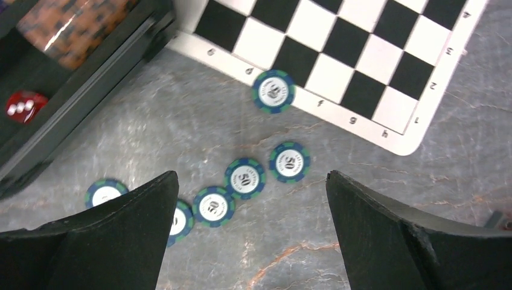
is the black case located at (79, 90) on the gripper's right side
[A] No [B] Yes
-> [A] No
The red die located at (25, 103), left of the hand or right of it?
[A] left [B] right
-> [A] left
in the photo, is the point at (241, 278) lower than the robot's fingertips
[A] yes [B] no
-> [A] yes
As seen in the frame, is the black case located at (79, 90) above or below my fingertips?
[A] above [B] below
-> [A] above
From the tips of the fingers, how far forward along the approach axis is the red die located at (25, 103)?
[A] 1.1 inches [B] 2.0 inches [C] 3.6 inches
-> [B] 2.0 inches
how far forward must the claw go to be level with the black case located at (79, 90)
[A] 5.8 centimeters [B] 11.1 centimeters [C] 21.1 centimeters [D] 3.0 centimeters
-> [A] 5.8 centimeters
